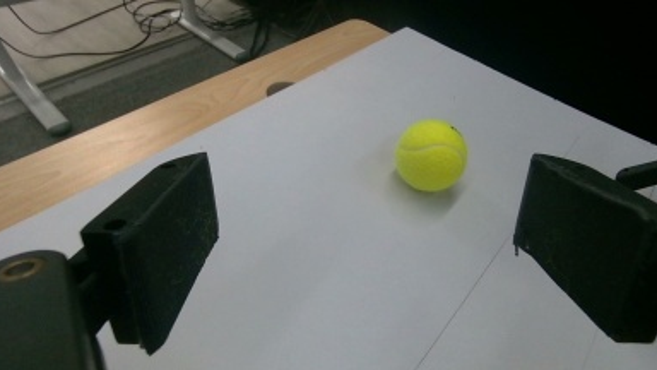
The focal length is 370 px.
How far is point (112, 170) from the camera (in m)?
0.366
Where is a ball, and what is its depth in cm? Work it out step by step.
Position in the image: (430, 155)
Edges: (405, 130), (456, 181)
Size in pixels = √((456 − 405)² + (181 − 130)²) = 72 px
Physical size ≈ 6.5 cm
Distance from the camera = focal length × physical size / size in pixels = 370 × 6.5 / 72 = 33.4 cm
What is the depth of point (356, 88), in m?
0.472
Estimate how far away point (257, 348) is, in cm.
25.1
